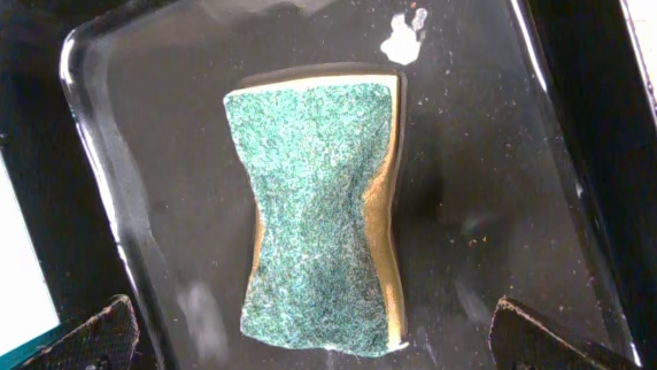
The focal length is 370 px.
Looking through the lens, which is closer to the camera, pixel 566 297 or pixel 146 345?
pixel 566 297

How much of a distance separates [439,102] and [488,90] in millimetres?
17

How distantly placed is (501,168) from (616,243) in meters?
0.041

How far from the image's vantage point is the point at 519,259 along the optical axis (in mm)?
135

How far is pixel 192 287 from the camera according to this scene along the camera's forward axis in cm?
16.2

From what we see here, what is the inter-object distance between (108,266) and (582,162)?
0.616 feet

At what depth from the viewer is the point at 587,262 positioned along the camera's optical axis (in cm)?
13.0

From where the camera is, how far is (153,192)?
160 millimetres

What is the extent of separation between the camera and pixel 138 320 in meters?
0.164

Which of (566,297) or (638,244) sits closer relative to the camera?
(638,244)

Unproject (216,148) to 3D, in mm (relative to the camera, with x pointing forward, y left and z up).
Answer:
(153, 47, 15)

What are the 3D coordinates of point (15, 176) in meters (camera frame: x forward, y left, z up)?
(0.128, 0.113, 0.003)

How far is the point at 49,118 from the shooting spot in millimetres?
148

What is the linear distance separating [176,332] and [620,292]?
17.3 cm

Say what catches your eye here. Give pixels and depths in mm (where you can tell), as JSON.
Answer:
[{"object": "wet black tray", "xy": [499, 148], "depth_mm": 132}, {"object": "sponge", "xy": [321, 210]}]

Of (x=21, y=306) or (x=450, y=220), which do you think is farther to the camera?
(x=21, y=306)

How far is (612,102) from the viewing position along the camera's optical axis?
0.331 feet

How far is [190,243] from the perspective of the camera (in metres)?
0.160
